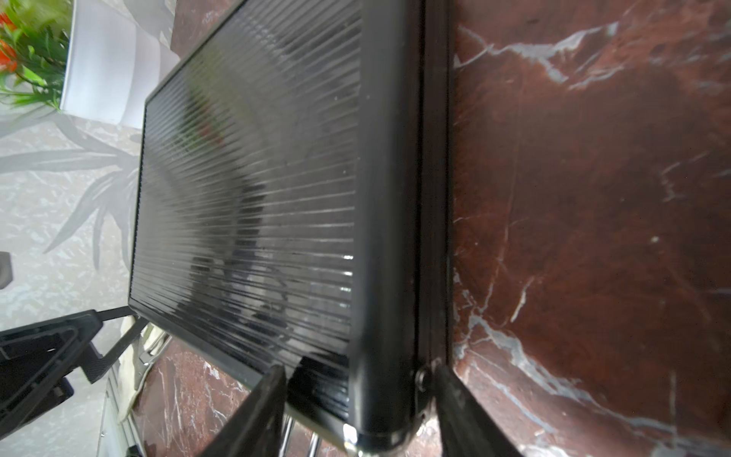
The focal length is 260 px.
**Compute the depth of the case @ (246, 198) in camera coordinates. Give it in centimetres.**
Maybe 13.7 cm.

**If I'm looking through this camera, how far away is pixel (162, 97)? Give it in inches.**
It's roughly 9.4 in from the lens.

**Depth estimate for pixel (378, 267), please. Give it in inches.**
Maybe 3.2 in.

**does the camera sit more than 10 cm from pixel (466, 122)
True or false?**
True.

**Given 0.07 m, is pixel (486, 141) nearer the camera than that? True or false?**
False.

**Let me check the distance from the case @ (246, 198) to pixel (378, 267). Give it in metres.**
Somewhere around 0.090 m.

